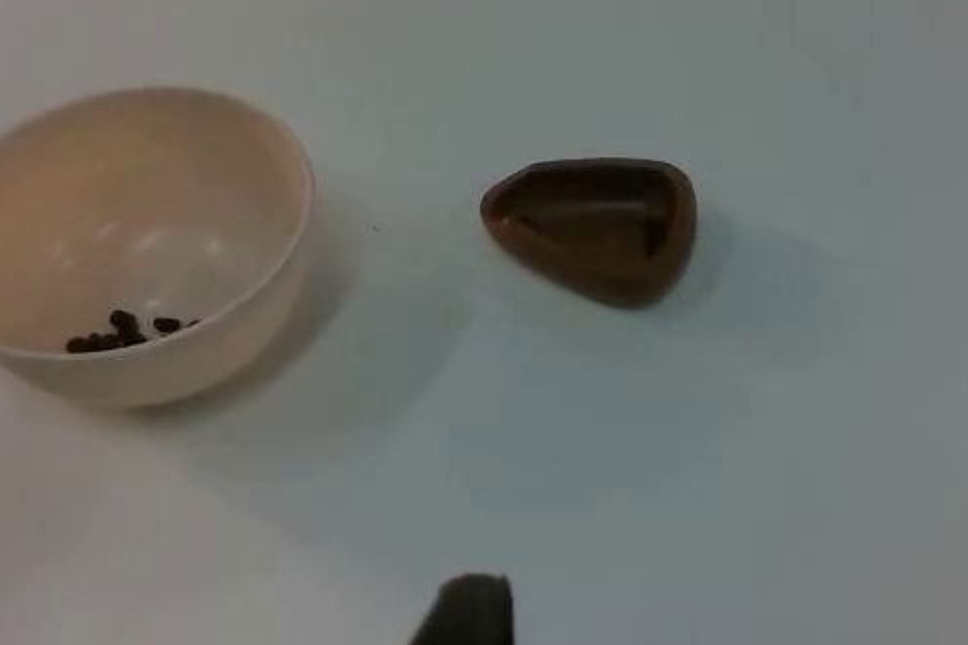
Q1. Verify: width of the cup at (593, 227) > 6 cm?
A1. Yes

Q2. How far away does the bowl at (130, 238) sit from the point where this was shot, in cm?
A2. 51.9 cm

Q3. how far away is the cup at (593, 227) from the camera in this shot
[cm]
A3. 52.5 cm

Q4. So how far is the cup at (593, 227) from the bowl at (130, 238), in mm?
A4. 199 mm

